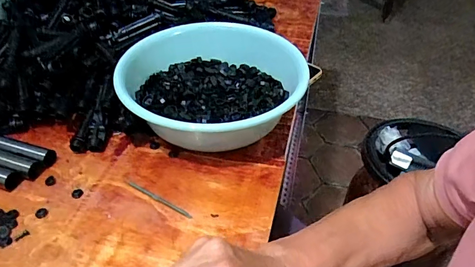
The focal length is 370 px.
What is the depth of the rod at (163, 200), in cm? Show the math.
Opposite edges: (127, 182), (192, 217)
Real span: about 10.1 cm
Span in the image = sqrt((192 - 127)^2 + (217 - 182)^2) = 74 px
Distance = focal length * real span / span in the image = 370 * 10.1 / 74 = 50.5 cm
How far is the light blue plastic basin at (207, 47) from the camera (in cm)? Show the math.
Opposite edges: (113, 86), (308, 86)
Real span: about 32.6 cm
Span in the image = 308 - 113 = 195 px
Distance = focal length * real span / span in the image = 370 * 32.6 / 195 = 61.9 cm
